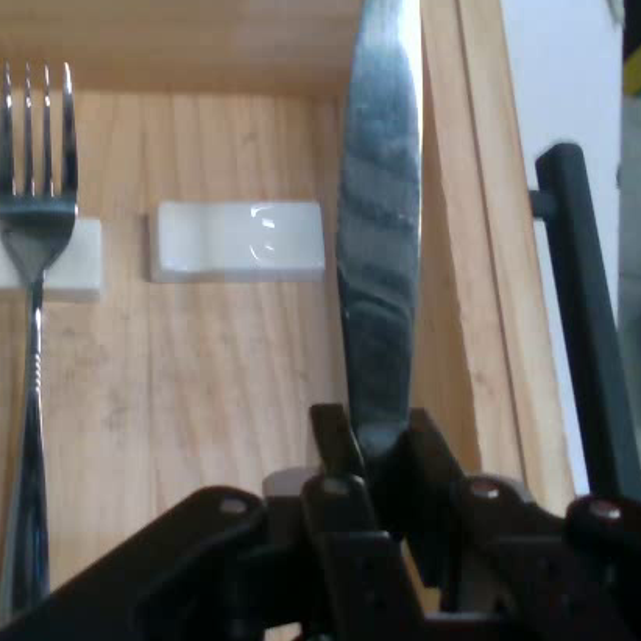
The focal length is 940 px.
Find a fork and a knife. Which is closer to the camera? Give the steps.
Fork: pixel (35, 340), depth ≈ 39.4 cm
Knife: pixel (382, 230), depth ≈ 16.3 cm
Compare the depths: 16.3 < 39.4
Closer to the camera: knife
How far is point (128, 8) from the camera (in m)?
0.385
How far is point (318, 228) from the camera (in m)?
0.431
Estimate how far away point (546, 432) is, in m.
0.335
